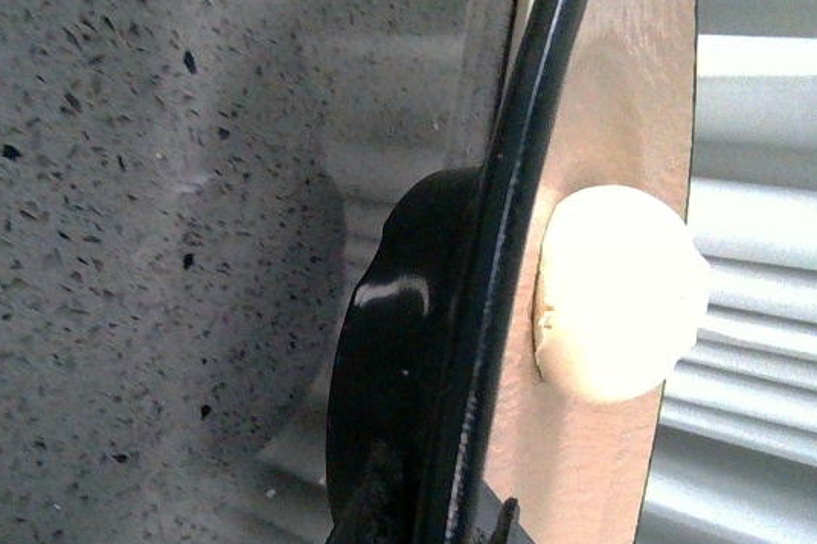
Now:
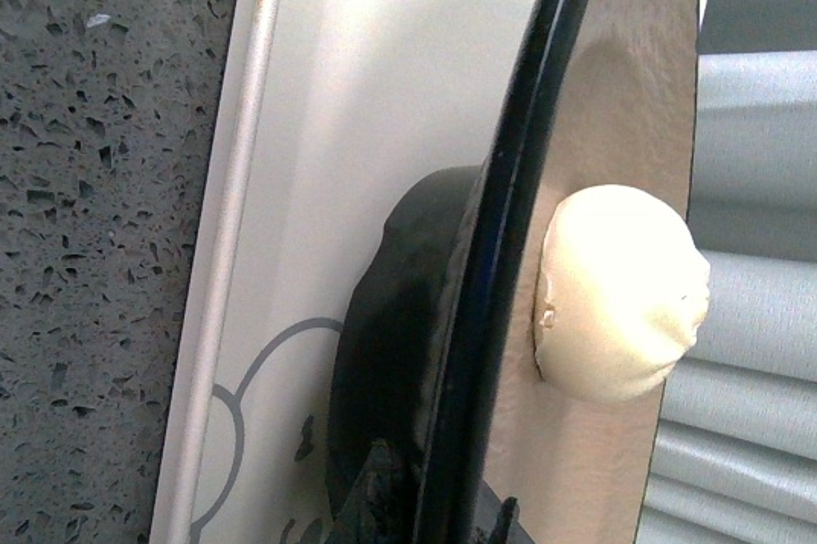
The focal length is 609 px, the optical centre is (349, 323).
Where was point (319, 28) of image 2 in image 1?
hidden
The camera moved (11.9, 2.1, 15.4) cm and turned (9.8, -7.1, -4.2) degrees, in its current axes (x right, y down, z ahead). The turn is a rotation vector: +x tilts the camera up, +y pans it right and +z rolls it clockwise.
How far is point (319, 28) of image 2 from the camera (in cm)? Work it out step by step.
Same point in image 1: hidden, so can't triangulate
Estimated depth: about 12.2 cm
